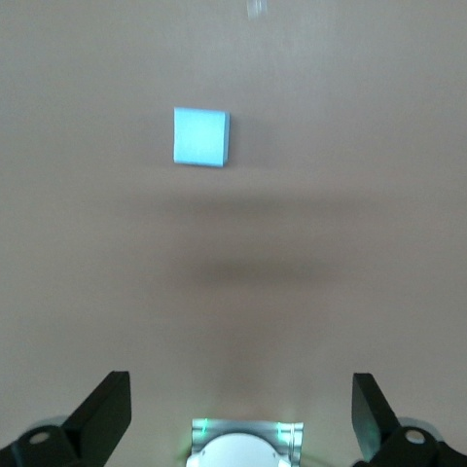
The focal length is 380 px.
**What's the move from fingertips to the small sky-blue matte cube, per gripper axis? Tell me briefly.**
Roughly 2.6 inches to the left, 6.4 inches up and 11.6 inches forward.

